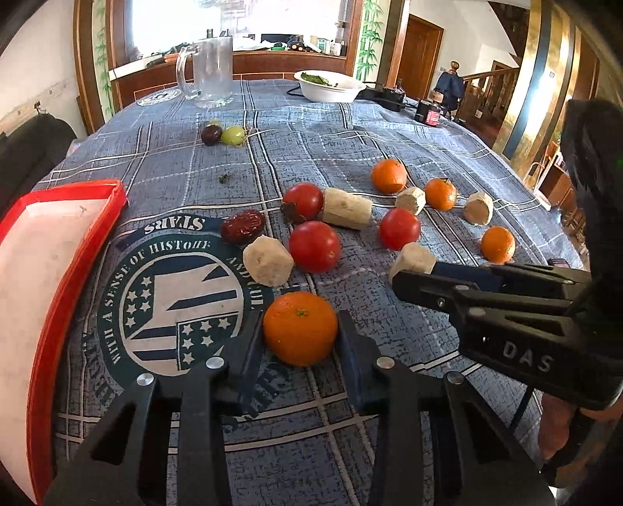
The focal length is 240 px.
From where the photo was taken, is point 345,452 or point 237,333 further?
point 237,333

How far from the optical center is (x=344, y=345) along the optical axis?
9.0 cm

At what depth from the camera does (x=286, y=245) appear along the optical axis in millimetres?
163

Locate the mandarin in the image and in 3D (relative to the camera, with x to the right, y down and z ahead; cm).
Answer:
(300,329), at (0.0, 3.1, 9.7)

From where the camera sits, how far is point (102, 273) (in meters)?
0.128

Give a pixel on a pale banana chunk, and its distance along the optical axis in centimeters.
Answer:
[415,256], 13.3 centimeters

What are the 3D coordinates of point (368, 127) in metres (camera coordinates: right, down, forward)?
(0.114, -0.208, 0.342)

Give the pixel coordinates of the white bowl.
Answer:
[330,87]

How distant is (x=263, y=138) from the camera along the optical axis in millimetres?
273

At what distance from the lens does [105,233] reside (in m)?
0.139

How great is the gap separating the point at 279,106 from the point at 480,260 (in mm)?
402

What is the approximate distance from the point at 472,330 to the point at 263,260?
0.107 m

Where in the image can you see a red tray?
(78, 249)

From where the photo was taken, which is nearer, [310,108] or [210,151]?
[210,151]

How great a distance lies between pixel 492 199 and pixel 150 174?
17.24 inches

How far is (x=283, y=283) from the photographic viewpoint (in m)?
0.142

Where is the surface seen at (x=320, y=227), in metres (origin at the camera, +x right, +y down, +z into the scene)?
(0.012, -0.016, 0.141)

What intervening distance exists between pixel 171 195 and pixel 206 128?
4.61 inches

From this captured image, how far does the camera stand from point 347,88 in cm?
41.9

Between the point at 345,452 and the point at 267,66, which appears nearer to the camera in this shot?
the point at 345,452

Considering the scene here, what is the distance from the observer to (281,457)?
0.081m
